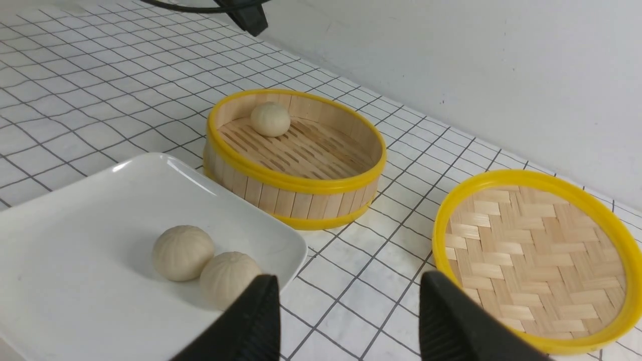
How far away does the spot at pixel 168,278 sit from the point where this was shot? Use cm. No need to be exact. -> roughly 40 centimetres
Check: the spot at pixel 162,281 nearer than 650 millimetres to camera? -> yes
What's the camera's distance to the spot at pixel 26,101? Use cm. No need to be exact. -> roughly 60 centimetres
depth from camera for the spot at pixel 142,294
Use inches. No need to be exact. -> roughly 15 inches
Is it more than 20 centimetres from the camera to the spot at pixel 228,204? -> yes
